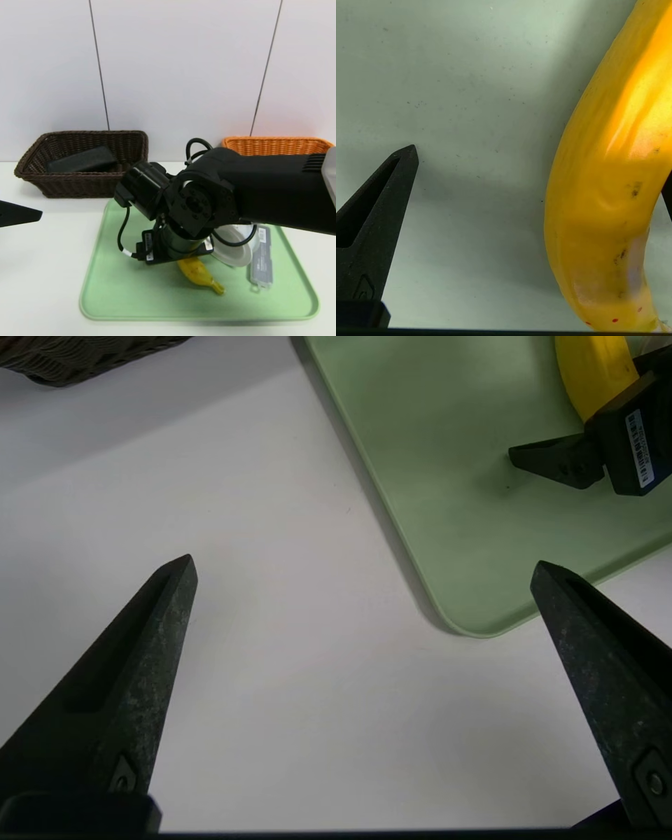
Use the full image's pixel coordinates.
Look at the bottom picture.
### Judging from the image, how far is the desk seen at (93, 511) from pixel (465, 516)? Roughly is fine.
I'd say 25 centimetres.

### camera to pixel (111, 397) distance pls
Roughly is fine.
I'd estimate 30 centimetres.

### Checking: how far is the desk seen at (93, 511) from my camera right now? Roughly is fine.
Its depth is about 29 centimetres.

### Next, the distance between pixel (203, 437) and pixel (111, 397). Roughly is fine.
Around 7 centimetres, point to point.

